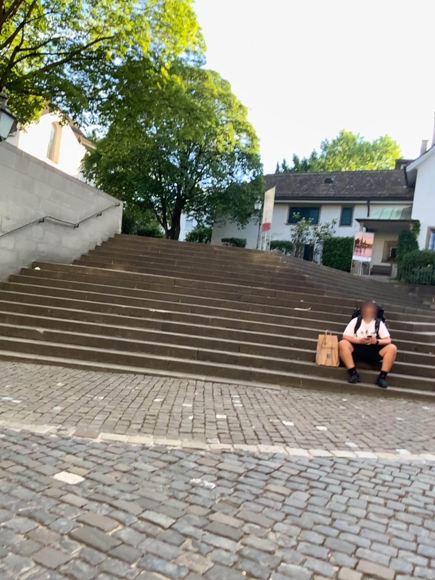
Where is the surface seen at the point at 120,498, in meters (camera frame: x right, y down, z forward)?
(-0.56, 1.24, 2.75)

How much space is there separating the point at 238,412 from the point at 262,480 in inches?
63.2

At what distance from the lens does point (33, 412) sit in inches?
166

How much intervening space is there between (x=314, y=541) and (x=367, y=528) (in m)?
0.40

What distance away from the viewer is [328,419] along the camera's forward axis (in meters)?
4.88

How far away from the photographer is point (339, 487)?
3.23 metres

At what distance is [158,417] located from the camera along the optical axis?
14.6 ft

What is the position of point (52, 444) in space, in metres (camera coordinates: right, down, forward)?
(-1.21, 1.18, 3.51)

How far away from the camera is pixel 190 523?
2.52m

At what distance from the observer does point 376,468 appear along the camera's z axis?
12.0 ft

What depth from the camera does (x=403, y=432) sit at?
4633 millimetres

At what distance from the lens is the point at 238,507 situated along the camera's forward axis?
277 centimetres

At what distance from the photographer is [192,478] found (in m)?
3.17

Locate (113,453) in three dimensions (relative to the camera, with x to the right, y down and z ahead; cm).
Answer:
(-75, 123, 347)
